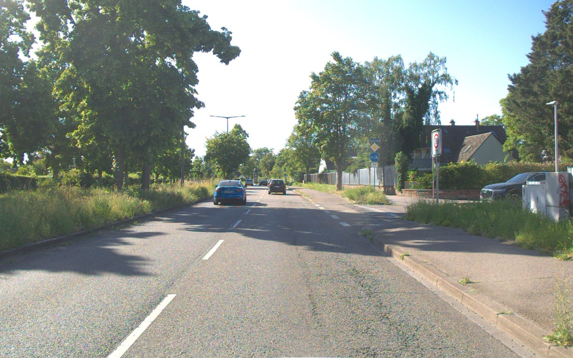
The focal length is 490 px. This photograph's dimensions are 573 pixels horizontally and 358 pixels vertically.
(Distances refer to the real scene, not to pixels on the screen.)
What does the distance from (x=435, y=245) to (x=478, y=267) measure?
2603 mm

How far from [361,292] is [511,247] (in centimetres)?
436

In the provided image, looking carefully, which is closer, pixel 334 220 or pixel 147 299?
pixel 147 299

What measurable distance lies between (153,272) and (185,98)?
52.1ft

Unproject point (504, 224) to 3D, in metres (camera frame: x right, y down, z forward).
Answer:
(5.03, 1.00, 11.31)

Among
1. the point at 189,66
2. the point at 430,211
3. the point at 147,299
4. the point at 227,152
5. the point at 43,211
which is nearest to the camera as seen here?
the point at 147,299

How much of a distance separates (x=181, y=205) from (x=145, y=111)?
6.59 m

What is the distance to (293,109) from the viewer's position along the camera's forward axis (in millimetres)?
42258

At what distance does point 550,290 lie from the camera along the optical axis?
611 centimetres

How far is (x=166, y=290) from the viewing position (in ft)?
23.0

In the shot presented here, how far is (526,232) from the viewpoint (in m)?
9.75

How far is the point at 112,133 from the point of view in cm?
2071

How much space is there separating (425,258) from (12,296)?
21.8 ft

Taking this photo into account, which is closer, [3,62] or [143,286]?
[143,286]

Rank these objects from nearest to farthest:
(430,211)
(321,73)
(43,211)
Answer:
(43,211), (430,211), (321,73)

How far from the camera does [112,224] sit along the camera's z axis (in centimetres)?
1554

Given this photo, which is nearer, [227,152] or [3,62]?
[3,62]

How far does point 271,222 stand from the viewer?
1799cm

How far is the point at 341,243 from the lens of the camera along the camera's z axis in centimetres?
1206

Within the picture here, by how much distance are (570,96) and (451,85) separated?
1460 centimetres

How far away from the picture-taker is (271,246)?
1152 centimetres

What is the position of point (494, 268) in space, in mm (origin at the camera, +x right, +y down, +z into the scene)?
(3270, 1340, 7700)

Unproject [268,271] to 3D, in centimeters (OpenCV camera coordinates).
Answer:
(-31, 150, 835)
